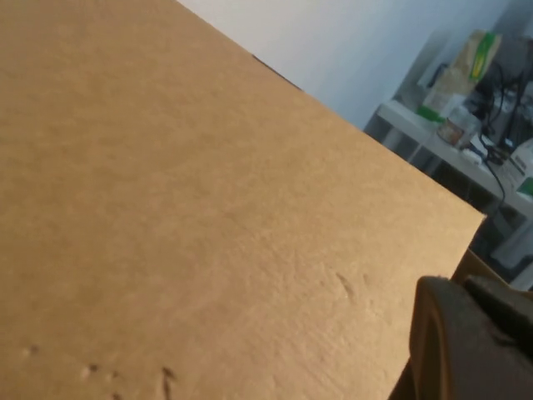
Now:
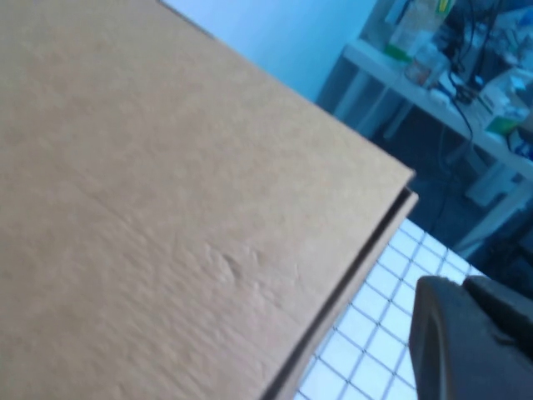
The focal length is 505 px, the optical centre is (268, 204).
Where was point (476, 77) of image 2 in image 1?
[506, 139]
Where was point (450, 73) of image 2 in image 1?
[481, 135]
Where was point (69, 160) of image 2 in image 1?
[205, 184]
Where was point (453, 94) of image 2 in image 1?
[485, 155]
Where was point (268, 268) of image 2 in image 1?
[375, 289]
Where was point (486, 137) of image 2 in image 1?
[518, 197]
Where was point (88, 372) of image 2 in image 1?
[246, 360]
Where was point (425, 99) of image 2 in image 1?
[458, 158]
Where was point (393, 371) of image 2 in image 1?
out of view
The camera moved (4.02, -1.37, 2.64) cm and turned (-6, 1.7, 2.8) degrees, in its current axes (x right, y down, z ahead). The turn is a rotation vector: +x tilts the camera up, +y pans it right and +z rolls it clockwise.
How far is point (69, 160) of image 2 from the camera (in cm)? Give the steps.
Same point in image 1: (205, 184)
Lens distortion: small
With the camera's turn undone = (205, 184) rotated by (6, -1.7, -2.8) degrees = (187, 134)
Shift in x = 187 - 69 = 118 px
Pixels from centre = 187 - 268 = -81 px
Depth = (focal length × move right - pixels from centre × move ahead) / shift = (505 × 4.02 - (-81) × 2.64) / 118 = (2030.1 - (-213.84)) / 118 = 2243.94 / 118 = 19.0 cm
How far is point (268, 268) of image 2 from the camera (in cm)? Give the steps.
Same point in image 1: (375, 289)
Lens distortion: small
With the camera's turn undone = (375, 289) rotated by (6, -1.7, -2.8) degrees = (361, 230)
Shift in x = 361 - 268 = 93 px
Pixels from centre = 361 - 268 = 93 px
Depth = (focal length × move right - pixels from centre × move ahead) / shift = (505 × 4.02 - 93 × 2.64) / 93 = (2030.1 - 245.52) / 93 = 1784.58 / 93 = 19.2 cm
